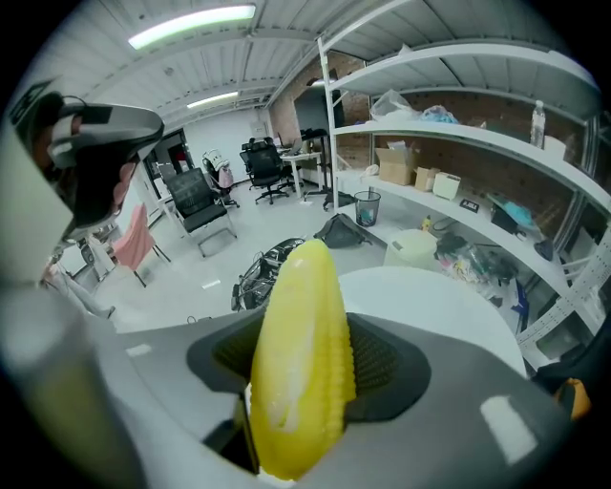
measured depth of the spot at pixel <249, 282> (centimetres)	105.1
the spot at pixel <301, 186> z distance from camera (centimetres)	305.7
the spot at pixel <378, 116> observed depth (centimetres)	75.2
measured depth of the spot at pixel <363, 277> (centimetres)	26.3
